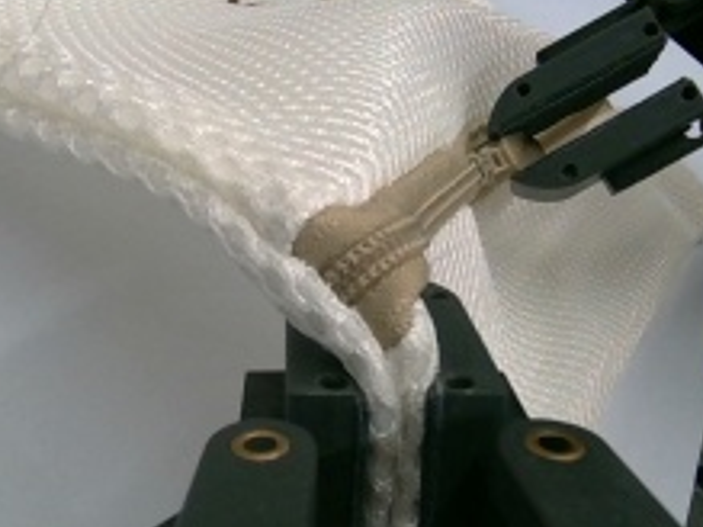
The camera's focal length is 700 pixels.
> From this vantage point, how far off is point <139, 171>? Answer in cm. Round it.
That's 9 cm.
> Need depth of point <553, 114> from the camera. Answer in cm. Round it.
About 15 cm.
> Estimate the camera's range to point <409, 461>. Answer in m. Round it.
Roughly 0.08 m from the viewpoint.
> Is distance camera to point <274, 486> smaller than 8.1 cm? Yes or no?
Yes.
